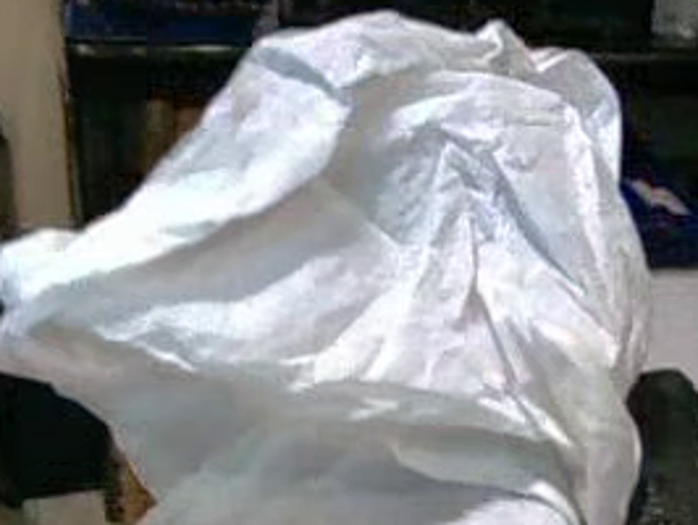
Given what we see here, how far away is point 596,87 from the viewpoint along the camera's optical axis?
0.12m

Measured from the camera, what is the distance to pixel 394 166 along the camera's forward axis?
93 mm

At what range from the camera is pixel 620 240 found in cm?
9.9

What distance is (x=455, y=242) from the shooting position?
8.8 cm

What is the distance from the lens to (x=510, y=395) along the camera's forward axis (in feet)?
0.24

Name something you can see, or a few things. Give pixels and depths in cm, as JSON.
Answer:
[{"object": "crumpled white tissue", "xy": [381, 313], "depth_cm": 8.2}]

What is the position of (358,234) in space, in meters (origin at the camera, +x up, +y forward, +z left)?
(0.002, 0.088, -0.001)

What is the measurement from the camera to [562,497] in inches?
2.70

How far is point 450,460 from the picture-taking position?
7.1 cm

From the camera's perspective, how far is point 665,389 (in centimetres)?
9.5
